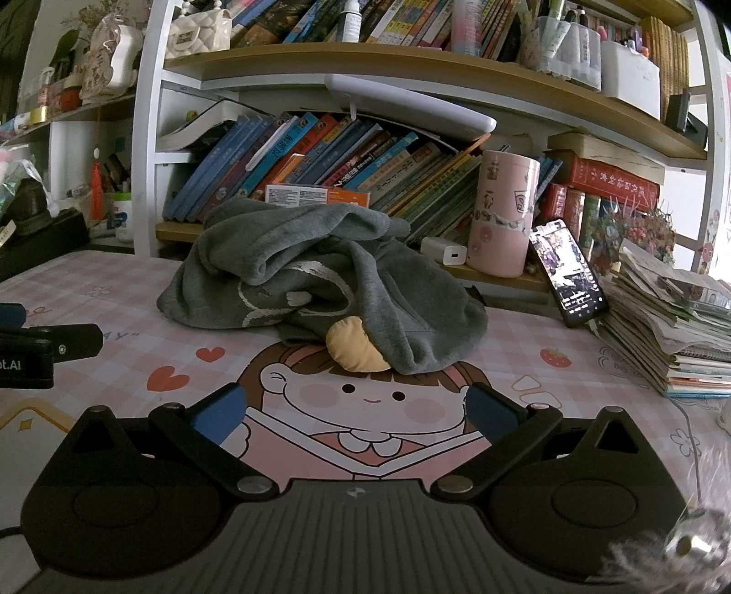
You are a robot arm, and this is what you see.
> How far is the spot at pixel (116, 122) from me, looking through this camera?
About 68.8 centimeters.
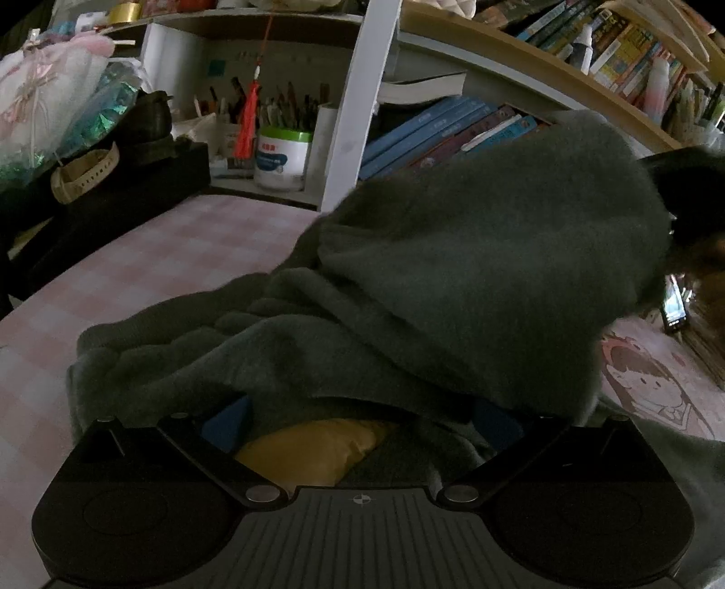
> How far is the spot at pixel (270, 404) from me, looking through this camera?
About 11.8 centimeters.
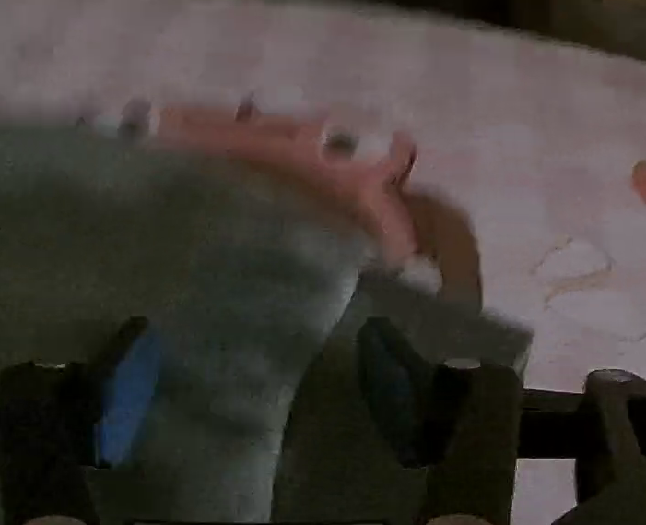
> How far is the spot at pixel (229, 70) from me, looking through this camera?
About 30.3 centimeters.
